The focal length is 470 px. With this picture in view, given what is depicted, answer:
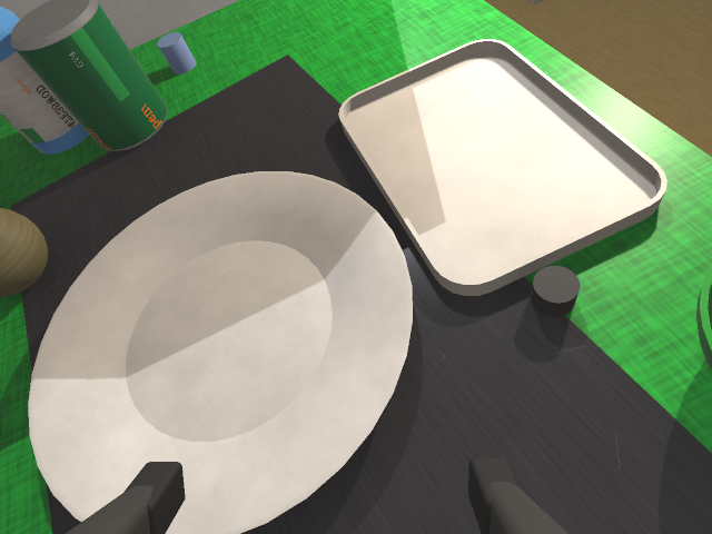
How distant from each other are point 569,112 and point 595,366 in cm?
19.1

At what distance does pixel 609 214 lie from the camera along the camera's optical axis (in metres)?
0.28

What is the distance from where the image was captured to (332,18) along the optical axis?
0.49 m

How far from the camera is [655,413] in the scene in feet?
0.72

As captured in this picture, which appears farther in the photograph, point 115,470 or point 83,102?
point 83,102

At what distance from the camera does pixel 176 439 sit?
0.26 meters

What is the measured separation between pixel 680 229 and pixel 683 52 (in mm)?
1605

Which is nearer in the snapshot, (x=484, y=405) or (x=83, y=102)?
(x=484, y=405)

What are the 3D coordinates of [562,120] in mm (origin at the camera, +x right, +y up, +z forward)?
(147, 104, 332)

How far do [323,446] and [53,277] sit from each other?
0.881 ft

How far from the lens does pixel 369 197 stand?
337 millimetres

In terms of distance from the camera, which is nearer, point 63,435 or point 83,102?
point 63,435

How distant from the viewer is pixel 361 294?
280 millimetres

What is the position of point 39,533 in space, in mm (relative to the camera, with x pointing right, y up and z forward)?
(-172, -145, 254)

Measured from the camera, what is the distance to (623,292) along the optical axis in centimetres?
25.7

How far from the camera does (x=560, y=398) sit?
9.19 inches

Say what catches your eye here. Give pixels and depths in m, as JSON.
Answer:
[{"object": "cap", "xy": [554, 290], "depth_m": 0.248}, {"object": "can", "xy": [90, 71], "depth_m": 0.373}, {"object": "cylinder", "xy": [177, 52], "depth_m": 0.475}, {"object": "tray", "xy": [496, 166], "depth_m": 0.322}, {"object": "plate", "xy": [224, 350], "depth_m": 0.287}, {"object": "bottle", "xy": [32, 99], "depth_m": 0.417}]

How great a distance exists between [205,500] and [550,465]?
16.7 cm
